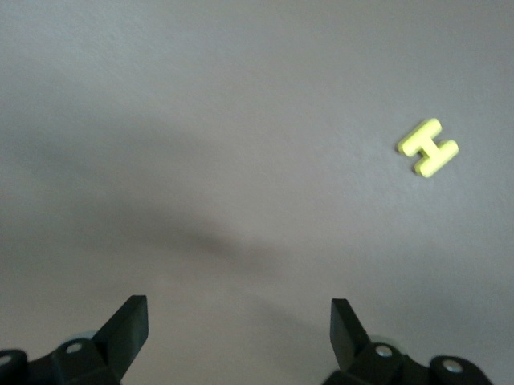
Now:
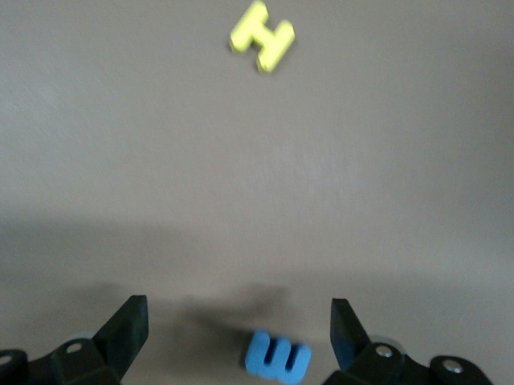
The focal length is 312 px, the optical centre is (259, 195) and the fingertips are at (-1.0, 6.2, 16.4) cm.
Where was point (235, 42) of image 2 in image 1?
[405, 151]
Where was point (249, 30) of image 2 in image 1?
[418, 142]
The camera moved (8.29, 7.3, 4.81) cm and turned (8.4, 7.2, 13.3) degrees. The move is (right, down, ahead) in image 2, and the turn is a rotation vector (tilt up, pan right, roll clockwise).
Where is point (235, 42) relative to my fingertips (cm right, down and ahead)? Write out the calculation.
Same point in image 1: (405, 151)
Lens distortion: small
Without the rotation = (405, 151) rotated by (-8.4, -7.2, -13.3) degrees = (350, 172)
Disparity in y = 172 - 42 = 130 px
Pixels from centre = 172 - 195 = -23 px
Depth = (focal length × move down - pixels from centre × move ahead) / disparity = (312 × 7.3 - (-23) × 4.81) / 130 = (2277.6 - (-110.63)) / 130 = 2388.23 / 130 = 18.4 cm
Right of the camera = (x - centre x) × depth / focal length = (235 - 259) × 18.4 / 312 = -1.4 cm
Down from the camera = (y - centre y) × depth / focal length = (42 - 195) × 18.4 / 312 = -9.0 cm
From the fingertips = (right, down, depth) - fingertips = (-1.4, -9.0, 18.4) - (-1.0, 6.2, 16.4) = (-0.4, -15.2, 2.0) cm
Between the fingers? no
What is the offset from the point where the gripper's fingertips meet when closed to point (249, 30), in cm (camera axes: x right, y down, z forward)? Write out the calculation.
Same point in image 1: (418, 142)
Lens distortion: small
Without the rotation = (418, 142) rotated by (-8.4, -7.2, -13.3) degrees = (359, 161)
Disparity in y = 161 - 30 = 131 px
Pixels from centre = 161 - 195 = -34 px
Depth = (focal length × move down - pixels from centre × move ahead) / disparity = (312 × 7.3 - (-34) × 4.81) / 131 = (2277.6 - (-163.54)) / 131 = 2441.14 / 131 = 18.6 cm
Right of the camera ≈ -0.6 cm
Down from the camera ≈ -10.0 cm
From the fingertips = (right, down, depth) - fingertips = (-0.6, -10.0, 18.6) - (-1.0, 6.2, 16.4) = (0.4, -16.2, 2.2) cm
Between the fingers? no
